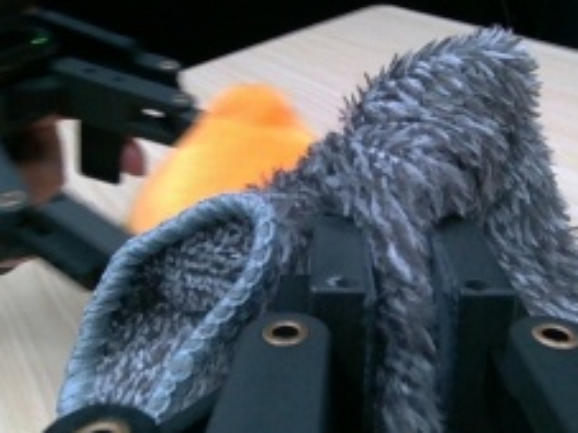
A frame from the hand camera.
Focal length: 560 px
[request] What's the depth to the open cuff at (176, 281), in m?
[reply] 0.096 metres
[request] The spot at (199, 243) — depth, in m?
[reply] 0.097 metres
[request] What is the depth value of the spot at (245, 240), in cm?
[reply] 9.4 centimetres
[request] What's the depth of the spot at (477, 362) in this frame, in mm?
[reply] 72 millimetres
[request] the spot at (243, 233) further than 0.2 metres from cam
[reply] no
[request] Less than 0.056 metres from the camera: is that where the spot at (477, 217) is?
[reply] no
